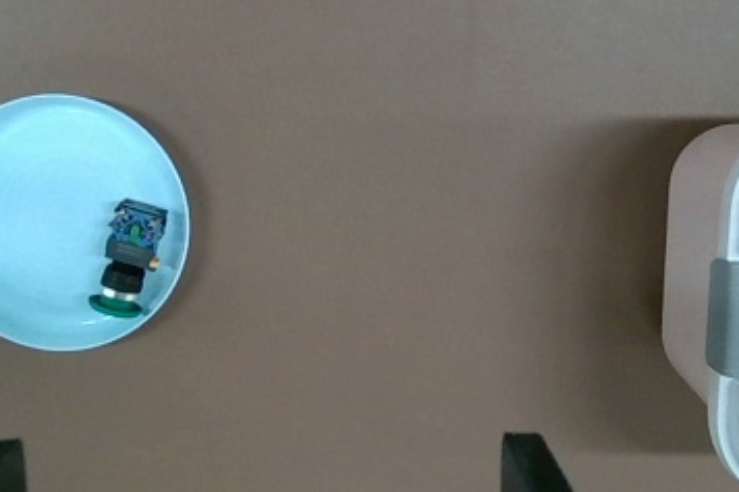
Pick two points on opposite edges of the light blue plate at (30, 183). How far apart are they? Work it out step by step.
Physical span ≈ 18.3 cm
Edges: (58, 94), (58, 349)
Span in pixels = 349 − 94 = 255 px
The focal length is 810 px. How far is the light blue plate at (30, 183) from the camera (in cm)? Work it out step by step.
Depth = focal length × physical span ÷ span in pixels = 810 × 18.3 ÷ 255 = 58.1 cm
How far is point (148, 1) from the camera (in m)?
0.565
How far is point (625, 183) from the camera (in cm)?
58.2
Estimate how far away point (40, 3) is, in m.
0.564
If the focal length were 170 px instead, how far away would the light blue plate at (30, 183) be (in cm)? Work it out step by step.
Depth = focal length × physical span ÷ span in pixels = 170 × 18.3 ÷ 255 = 12.2 cm
